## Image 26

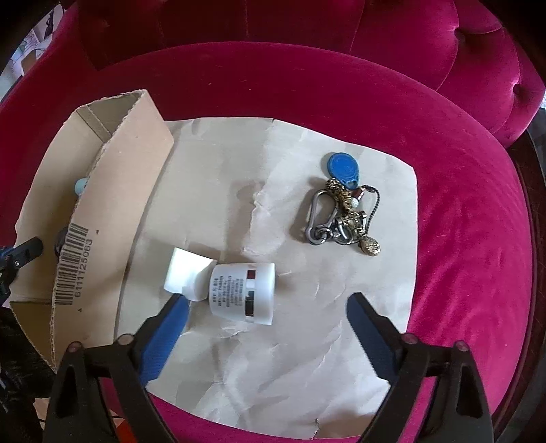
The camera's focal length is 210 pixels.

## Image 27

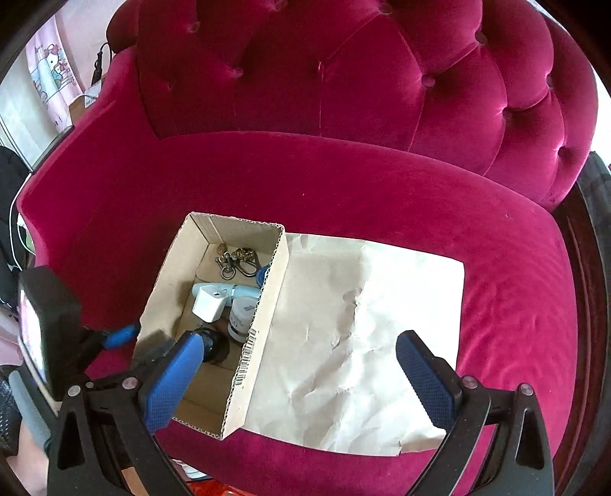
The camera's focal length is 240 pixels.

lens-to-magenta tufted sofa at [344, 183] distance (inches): 13.2
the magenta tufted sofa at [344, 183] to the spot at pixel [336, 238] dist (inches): 4.1
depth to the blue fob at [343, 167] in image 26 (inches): 6.2
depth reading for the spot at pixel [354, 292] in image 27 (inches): 10.4
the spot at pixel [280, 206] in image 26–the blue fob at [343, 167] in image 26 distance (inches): 2.5
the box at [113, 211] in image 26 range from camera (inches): 4.6
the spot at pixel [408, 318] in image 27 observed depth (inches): 9.7
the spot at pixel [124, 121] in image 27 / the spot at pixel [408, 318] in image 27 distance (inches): 27.7
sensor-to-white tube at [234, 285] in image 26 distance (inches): 4.5
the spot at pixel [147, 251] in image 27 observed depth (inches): 12.1
